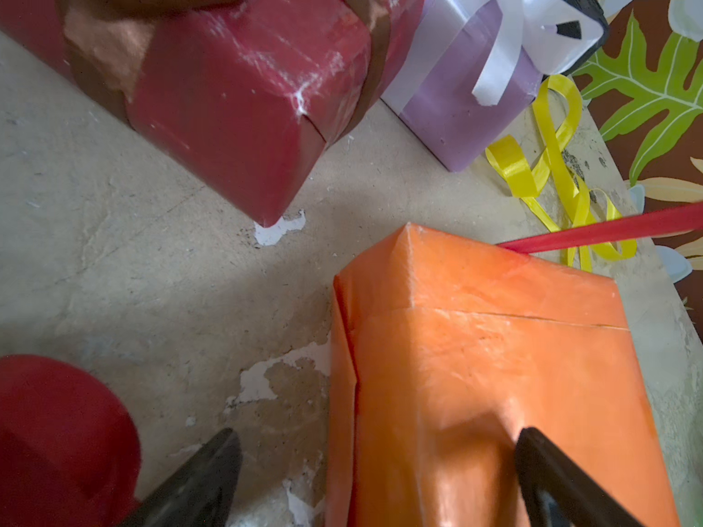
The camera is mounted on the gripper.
If the orange gift box at [483, 341] were pushed to the right in the image, would it end up nearer the photo's centre?
No.
If an object at the centre and the orange gift box at [483, 341] were listed from left to right, would the orange gift box at [483, 341] be listed before or after the centre object?
After.
